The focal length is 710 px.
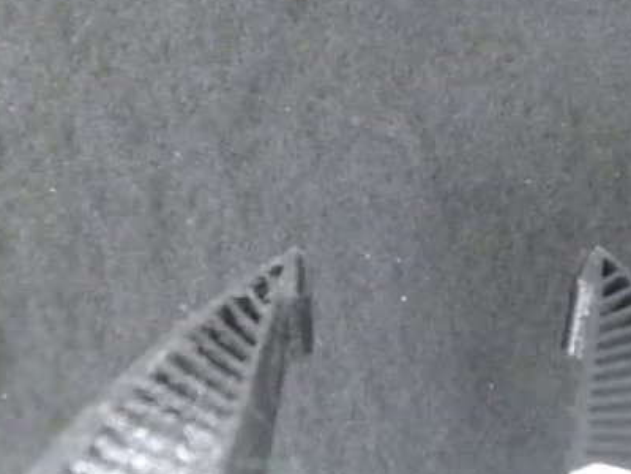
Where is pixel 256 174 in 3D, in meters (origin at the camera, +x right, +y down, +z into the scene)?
(-0.014, -0.014, 0.166)

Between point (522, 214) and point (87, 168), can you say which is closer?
point (522, 214)

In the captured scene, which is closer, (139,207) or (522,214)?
(522,214)

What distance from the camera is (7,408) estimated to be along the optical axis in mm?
175

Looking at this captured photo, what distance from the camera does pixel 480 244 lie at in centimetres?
15.3

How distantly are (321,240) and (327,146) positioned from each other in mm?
22

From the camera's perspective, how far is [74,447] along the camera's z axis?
0.089 metres

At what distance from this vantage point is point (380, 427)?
0.507ft

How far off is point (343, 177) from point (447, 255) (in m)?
0.029

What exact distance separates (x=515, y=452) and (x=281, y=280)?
0.216ft

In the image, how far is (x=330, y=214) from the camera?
0.161 m

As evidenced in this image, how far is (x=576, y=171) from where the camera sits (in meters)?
0.149

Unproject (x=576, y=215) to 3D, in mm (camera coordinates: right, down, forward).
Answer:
(55, -4, 149)

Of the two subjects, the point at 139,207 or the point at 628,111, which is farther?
the point at 139,207

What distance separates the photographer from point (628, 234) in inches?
5.74

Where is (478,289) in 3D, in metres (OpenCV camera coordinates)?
(0.035, 0.011, 0.152)

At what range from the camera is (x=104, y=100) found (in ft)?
0.579

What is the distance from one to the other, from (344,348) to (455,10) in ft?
0.262

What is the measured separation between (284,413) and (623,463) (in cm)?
8.8

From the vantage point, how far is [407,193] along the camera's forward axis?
15.8cm

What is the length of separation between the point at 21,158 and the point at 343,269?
8.4cm
